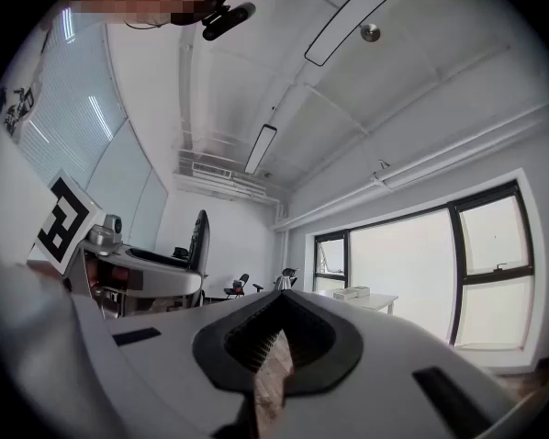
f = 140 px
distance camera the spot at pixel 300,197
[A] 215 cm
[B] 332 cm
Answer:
[B] 332 cm
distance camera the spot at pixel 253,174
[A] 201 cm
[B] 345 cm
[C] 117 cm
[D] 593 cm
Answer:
[B] 345 cm
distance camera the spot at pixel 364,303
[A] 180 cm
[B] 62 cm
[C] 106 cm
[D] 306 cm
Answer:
[C] 106 cm
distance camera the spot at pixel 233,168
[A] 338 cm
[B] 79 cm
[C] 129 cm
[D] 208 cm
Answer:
[A] 338 cm
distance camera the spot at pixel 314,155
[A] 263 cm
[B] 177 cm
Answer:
[A] 263 cm
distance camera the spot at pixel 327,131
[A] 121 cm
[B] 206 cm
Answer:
[B] 206 cm
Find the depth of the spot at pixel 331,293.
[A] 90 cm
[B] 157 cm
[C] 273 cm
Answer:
[B] 157 cm
